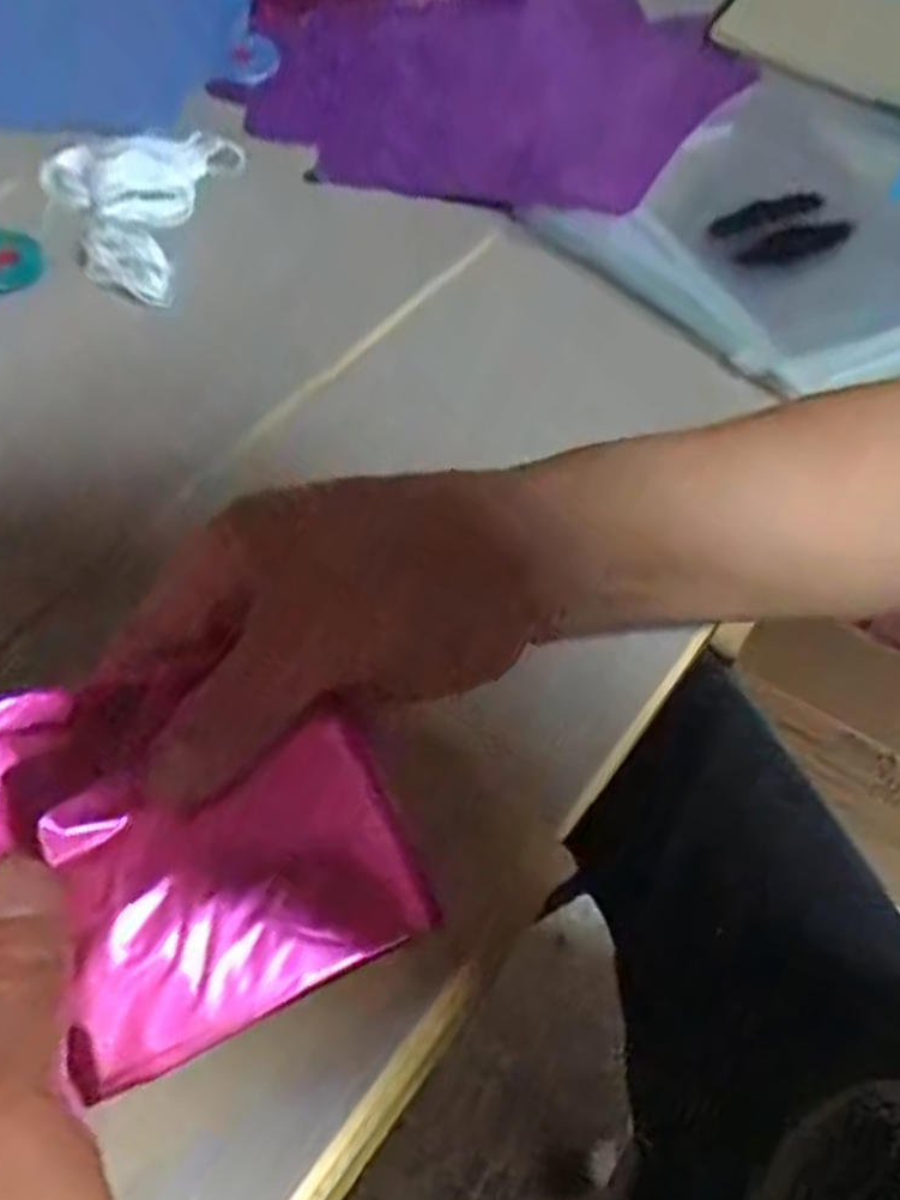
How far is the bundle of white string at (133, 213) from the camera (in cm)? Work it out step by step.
Edges: (39, 171), (242, 170)
Real span ≈ 9.6 cm
Span in pixels = √((242 − 39)² + (171 − 170)²) = 203 px
Focal length ≈ 940 px
Depth = focal length × real span ÷ span in pixels = 940 × 9.6 ÷ 203 = 44.5 cm
